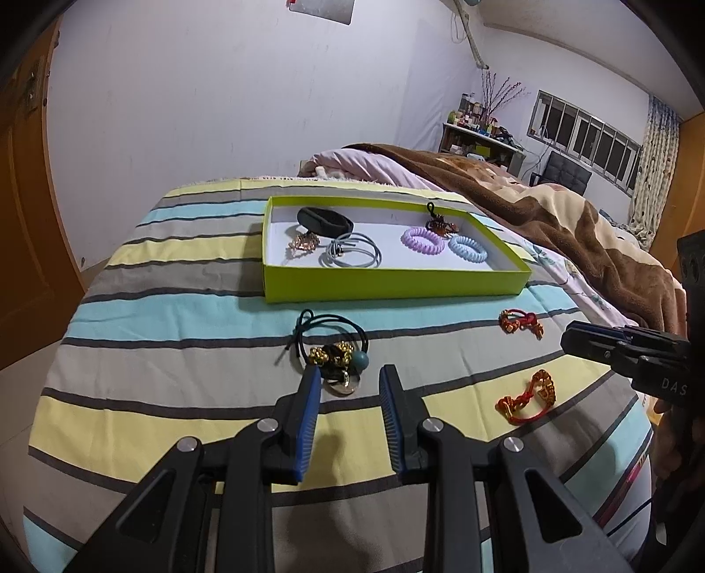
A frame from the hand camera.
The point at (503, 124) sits 1.862 metres from the camera.
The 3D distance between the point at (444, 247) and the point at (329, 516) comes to 0.304 metres.
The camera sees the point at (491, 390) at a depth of 0.172 metres.
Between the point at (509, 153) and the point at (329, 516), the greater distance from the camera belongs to the point at (509, 153).
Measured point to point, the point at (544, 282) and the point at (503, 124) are 2.599 metres apart.
